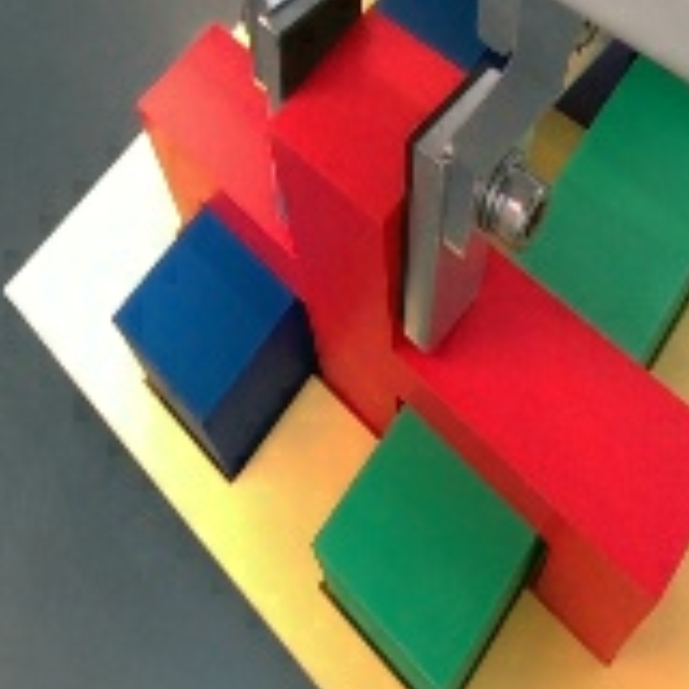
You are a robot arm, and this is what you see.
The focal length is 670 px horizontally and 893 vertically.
<question>Please report the distance between the lens and the spot at pixel (157, 454). [centimetres]</question>
<answer>~19.0cm</answer>
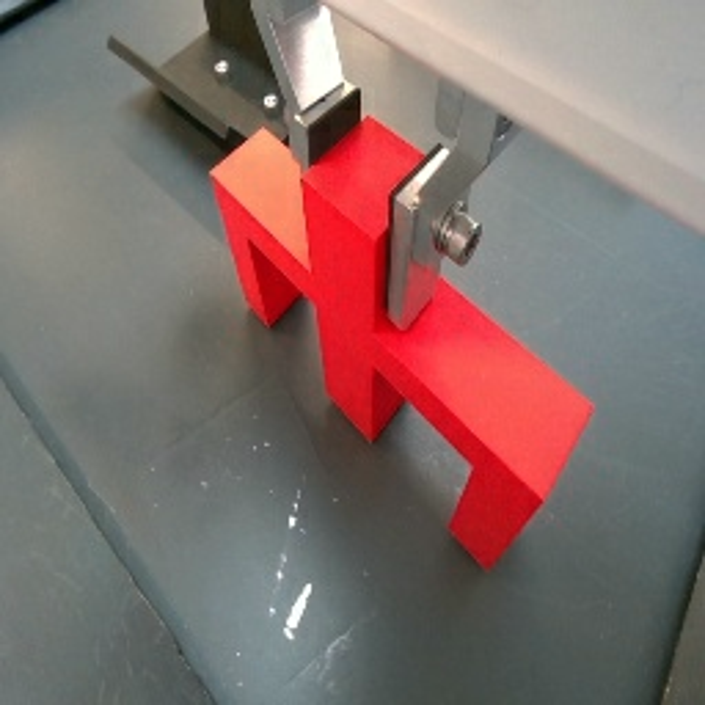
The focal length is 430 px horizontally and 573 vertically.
<question>Please report the distance between the lens and the spot at pixel (75, 100). [centimetres]</question>
<answer>~32.3cm</answer>
